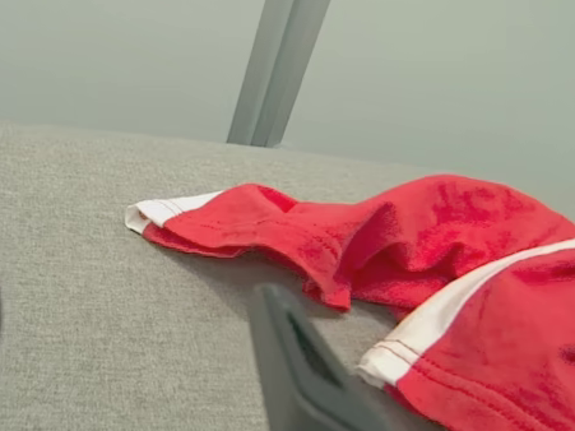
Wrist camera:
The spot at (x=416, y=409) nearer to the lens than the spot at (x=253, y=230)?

yes

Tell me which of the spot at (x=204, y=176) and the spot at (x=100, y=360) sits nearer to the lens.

the spot at (x=100, y=360)

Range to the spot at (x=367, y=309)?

about 29.9 cm

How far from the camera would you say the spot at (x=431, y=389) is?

about 23.2 cm

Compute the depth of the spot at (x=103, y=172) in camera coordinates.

about 35.1 cm

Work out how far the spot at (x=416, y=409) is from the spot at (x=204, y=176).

about 20.0 cm

